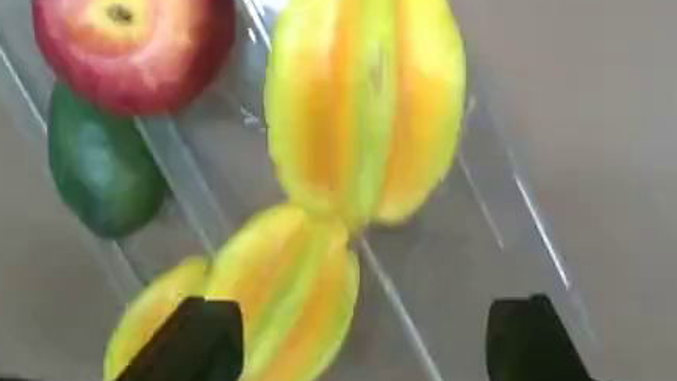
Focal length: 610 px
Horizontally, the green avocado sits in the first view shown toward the left.
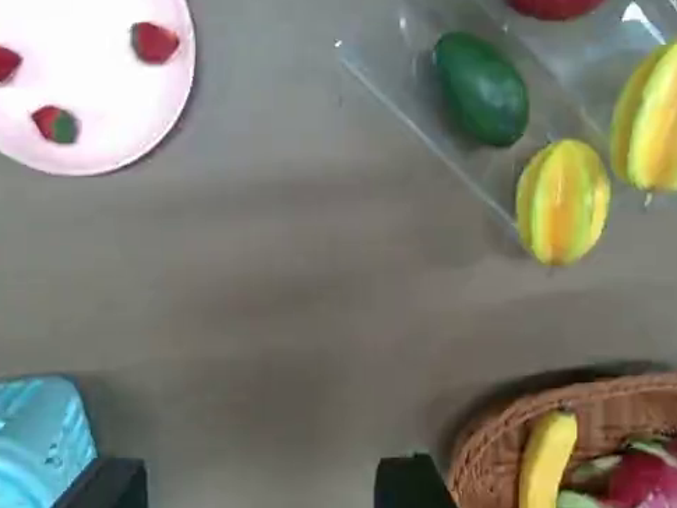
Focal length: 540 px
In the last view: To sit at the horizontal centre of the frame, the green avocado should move left.
